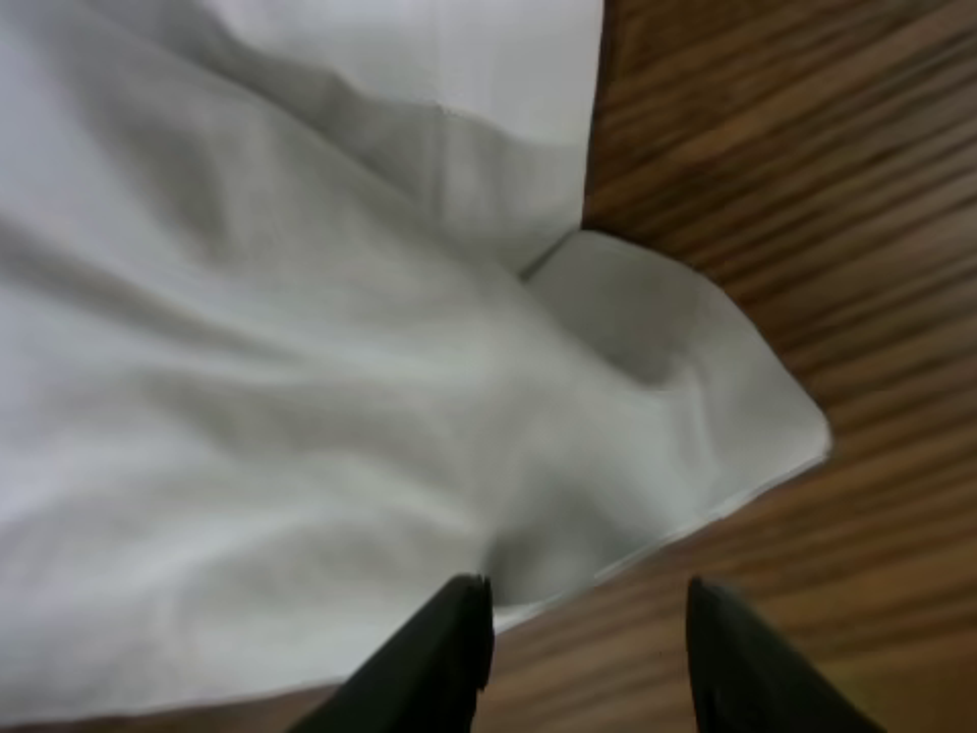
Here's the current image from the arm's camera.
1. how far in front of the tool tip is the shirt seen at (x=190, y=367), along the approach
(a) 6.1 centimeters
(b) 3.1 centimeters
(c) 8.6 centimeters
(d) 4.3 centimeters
(d)
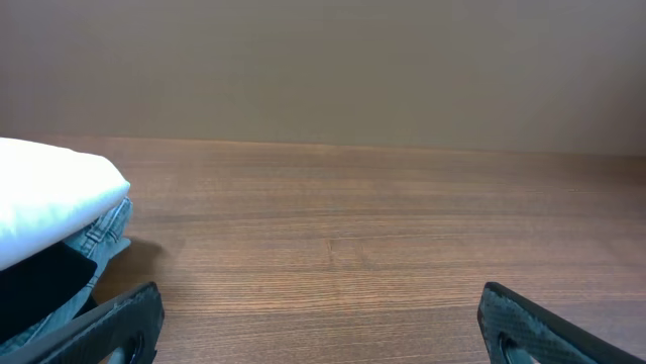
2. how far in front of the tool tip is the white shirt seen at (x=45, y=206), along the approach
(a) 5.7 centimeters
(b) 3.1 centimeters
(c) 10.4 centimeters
(c)
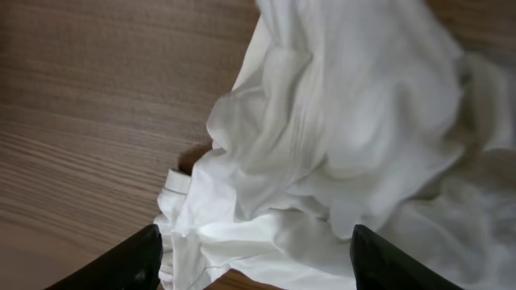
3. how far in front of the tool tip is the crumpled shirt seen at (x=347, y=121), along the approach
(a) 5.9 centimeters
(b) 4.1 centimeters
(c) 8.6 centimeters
(a)
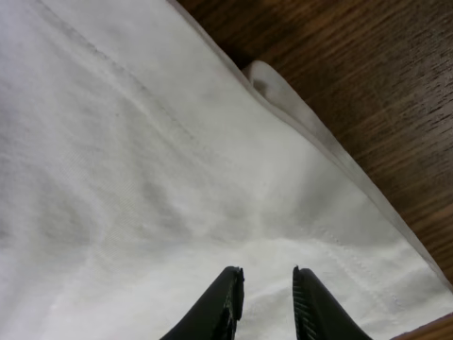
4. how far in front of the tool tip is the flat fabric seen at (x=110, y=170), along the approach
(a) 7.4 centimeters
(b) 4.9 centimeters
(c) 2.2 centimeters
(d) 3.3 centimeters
(c)
